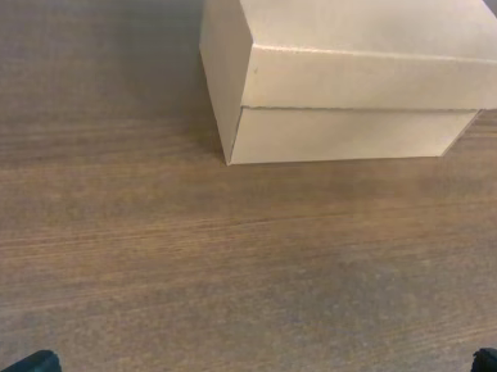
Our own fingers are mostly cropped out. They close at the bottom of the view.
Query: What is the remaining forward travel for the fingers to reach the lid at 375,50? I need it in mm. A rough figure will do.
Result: Still 189 mm.
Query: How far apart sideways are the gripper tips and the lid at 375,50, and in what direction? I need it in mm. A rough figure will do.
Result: Roughly 61 mm to the right for the lid at 375,50.
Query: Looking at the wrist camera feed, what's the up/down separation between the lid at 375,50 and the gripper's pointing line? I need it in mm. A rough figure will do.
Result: About 57 mm up.
